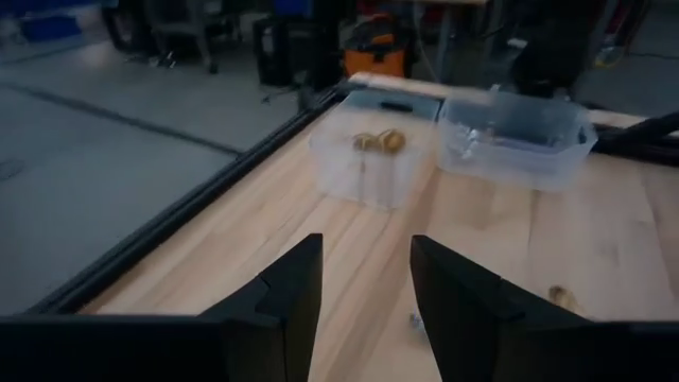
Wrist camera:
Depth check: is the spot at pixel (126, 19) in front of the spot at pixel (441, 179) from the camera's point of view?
Nope.
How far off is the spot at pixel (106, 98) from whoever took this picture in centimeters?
291
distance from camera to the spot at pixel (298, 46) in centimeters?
278
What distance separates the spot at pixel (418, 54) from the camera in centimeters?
295
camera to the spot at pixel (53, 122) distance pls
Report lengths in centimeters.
255
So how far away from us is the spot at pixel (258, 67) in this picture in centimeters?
309
